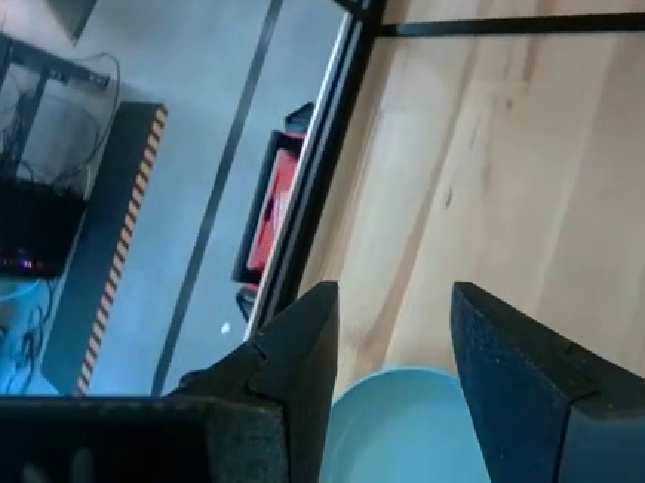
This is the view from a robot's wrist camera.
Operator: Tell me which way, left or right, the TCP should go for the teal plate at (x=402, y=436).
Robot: right
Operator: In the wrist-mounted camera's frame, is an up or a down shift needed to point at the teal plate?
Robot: down
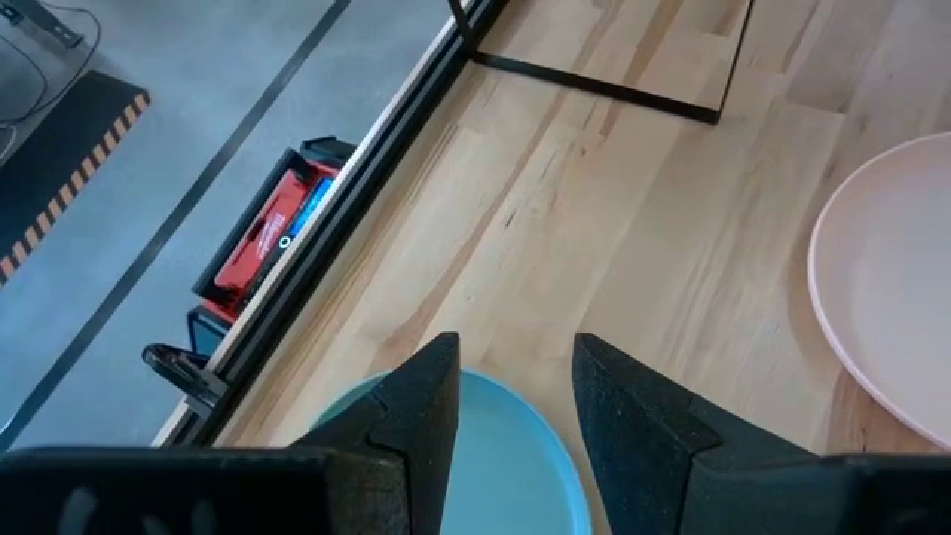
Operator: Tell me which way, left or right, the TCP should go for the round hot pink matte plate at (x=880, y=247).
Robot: right
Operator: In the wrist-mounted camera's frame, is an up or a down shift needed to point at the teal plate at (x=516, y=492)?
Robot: down
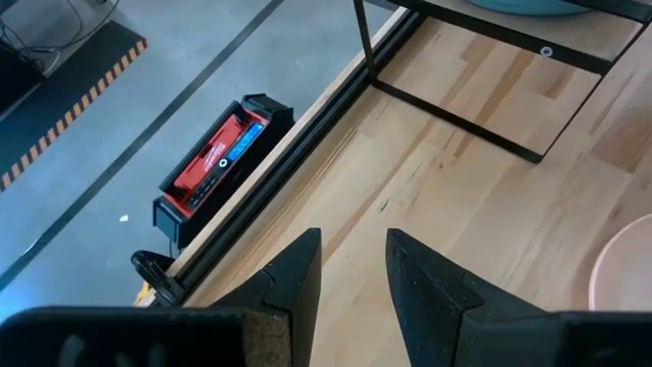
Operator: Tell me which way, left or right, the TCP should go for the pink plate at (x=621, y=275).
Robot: right
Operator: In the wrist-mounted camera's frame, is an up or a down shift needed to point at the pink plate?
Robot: down
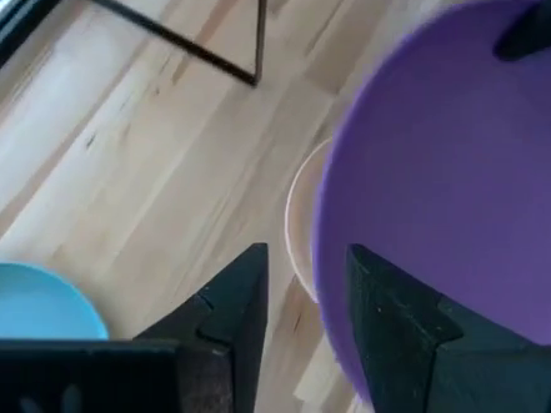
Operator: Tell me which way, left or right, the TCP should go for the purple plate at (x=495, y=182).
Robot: right
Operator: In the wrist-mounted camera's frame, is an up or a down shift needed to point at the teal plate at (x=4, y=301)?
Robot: down
